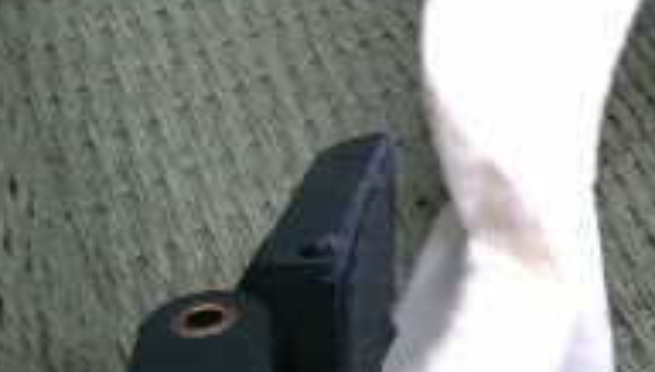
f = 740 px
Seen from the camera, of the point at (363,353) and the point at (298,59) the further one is the point at (298,59).
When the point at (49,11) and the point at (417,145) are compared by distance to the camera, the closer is the point at (417,145).
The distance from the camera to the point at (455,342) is 19.7 centimetres.
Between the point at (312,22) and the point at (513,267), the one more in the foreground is the point at (513,267).
